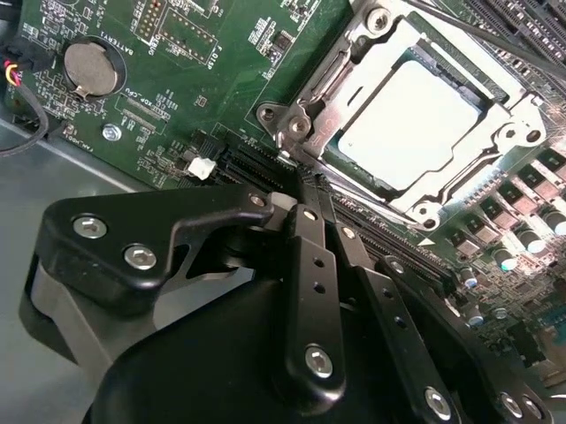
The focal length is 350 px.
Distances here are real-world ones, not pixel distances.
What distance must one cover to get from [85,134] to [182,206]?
94 millimetres

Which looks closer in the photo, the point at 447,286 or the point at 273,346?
the point at 273,346

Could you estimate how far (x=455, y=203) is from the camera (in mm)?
163

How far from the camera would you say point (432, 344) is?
96mm

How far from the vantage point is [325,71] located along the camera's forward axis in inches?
5.06

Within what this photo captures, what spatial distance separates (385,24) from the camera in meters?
0.117

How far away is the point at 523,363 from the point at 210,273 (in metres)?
0.194

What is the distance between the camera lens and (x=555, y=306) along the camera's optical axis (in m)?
0.197

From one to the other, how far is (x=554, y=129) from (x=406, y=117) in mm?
64

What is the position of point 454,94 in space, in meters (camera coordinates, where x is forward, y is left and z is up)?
(0.128, -0.063, 0.042)

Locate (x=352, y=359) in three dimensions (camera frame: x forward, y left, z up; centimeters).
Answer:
(7.5, -1.5, -3.2)

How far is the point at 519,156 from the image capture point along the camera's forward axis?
0.149 meters

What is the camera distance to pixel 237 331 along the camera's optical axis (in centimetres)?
7.0

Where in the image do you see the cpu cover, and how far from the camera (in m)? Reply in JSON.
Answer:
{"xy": [354, 66], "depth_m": 0.126}

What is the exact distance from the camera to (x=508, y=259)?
0.170m

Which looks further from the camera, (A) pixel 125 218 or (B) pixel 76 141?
(B) pixel 76 141

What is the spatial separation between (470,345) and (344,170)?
8.7 cm

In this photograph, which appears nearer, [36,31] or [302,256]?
[302,256]
